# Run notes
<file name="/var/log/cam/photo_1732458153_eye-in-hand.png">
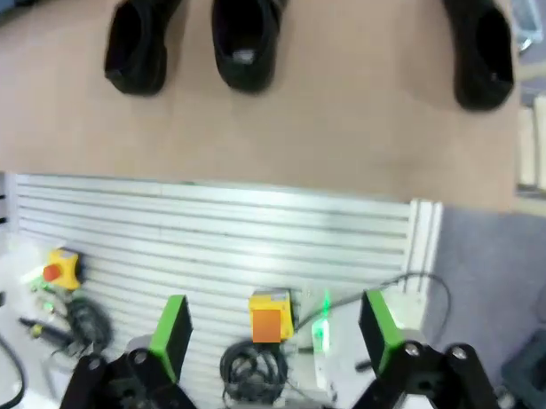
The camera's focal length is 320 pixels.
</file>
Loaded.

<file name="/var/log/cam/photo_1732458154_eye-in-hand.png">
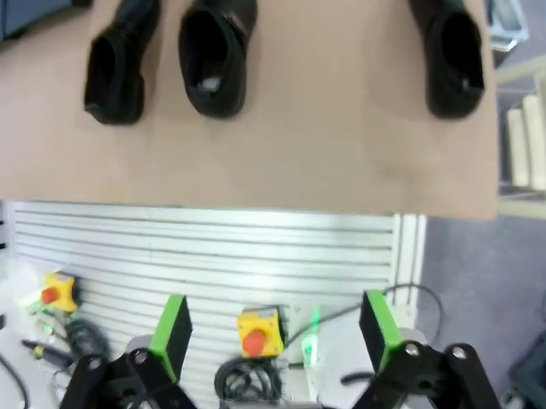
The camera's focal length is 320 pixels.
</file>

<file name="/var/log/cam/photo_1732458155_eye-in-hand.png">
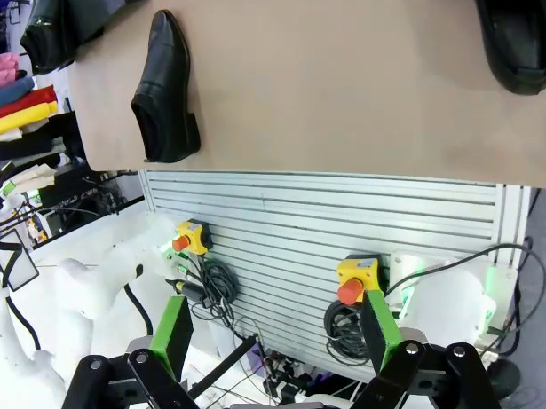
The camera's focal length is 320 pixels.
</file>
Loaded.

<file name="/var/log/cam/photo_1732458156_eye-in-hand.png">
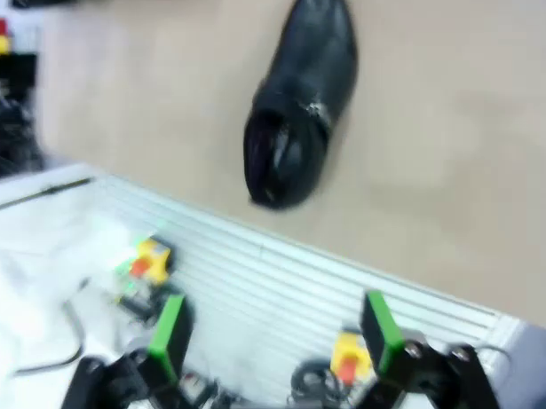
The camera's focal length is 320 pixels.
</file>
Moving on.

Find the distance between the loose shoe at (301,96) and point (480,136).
20.4 cm
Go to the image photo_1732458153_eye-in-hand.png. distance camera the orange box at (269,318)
54.0 cm
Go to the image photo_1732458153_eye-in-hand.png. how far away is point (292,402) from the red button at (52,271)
60.0 cm
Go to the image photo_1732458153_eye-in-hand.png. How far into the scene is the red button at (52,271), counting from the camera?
58.2 cm
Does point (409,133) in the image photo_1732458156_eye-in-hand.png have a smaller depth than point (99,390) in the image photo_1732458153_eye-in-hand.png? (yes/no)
no
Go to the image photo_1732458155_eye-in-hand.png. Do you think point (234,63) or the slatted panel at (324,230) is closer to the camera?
point (234,63)
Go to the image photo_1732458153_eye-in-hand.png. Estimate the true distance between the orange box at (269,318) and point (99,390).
48.6 cm
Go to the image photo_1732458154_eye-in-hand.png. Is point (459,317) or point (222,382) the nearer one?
point (222,382)
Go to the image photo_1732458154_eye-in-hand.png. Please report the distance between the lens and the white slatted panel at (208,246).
60.5 cm
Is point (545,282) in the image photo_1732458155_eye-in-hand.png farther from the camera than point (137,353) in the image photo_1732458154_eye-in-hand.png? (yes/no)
yes
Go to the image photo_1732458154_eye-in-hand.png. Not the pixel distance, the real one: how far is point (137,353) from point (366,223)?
50.9 cm
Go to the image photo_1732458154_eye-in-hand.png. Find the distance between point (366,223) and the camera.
55.7 cm
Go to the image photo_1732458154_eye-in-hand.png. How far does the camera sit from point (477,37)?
29.9 cm
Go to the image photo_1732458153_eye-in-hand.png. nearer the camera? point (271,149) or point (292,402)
point (271,149)
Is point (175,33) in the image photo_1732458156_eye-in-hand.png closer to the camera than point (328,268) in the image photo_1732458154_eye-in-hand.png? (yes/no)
yes
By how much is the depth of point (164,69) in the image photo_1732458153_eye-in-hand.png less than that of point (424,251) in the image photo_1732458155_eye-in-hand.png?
10.8 cm
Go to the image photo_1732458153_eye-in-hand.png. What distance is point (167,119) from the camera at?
44.6 cm
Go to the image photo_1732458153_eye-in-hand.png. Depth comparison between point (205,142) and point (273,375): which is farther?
point (273,375)
